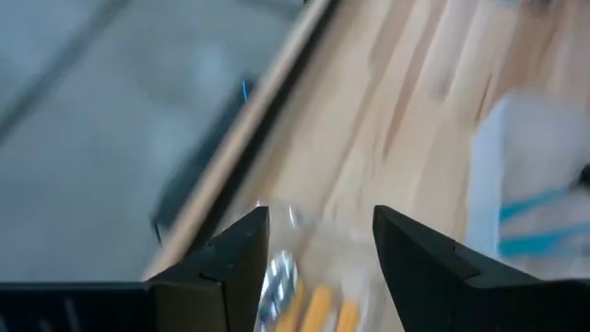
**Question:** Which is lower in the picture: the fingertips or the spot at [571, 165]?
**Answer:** the fingertips

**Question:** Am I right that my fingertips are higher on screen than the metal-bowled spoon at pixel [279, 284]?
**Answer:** yep

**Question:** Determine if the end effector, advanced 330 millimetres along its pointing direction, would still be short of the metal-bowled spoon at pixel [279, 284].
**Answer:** nope

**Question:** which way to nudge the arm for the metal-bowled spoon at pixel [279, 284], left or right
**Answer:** left

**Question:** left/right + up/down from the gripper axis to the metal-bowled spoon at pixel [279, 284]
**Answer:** left by 28 millimetres / down by 156 millimetres

